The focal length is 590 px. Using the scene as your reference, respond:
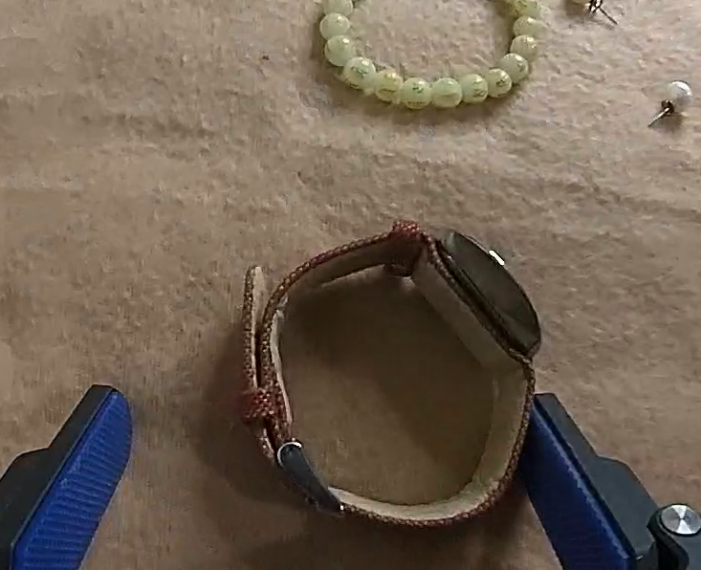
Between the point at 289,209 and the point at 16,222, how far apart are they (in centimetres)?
6.5

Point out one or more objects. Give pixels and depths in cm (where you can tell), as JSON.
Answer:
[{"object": "pale green bead bracelet", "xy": [428, 36]}, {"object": "woven red fabric strap", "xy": [395, 376], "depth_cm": 12.2}]

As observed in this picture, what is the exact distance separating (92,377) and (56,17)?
10.2cm

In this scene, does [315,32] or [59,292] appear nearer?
[59,292]

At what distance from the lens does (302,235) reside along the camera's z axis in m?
0.129

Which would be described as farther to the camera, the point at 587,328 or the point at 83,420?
the point at 587,328

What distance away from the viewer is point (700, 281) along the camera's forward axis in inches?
5.24

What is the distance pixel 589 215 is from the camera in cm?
13.5

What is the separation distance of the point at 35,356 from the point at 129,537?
0.044 meters

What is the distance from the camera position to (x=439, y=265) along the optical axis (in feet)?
0.372

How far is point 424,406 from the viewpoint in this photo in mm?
120

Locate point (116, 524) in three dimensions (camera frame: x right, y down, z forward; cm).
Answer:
(-4.7, 5.0, 10.7)

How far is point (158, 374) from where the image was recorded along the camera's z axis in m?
0.117

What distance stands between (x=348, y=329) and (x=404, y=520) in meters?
0.042

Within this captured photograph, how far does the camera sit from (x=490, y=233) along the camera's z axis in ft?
0.435

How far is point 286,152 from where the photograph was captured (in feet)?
0.439

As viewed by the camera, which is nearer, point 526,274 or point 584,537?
point 584,537

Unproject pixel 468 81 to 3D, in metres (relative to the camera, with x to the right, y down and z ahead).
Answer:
(0.030, -0.050, 0.139)
